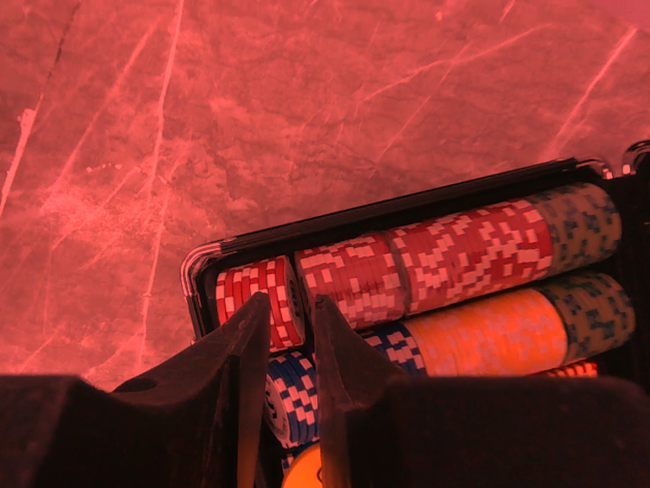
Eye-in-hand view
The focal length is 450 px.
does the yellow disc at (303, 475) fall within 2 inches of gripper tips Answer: No
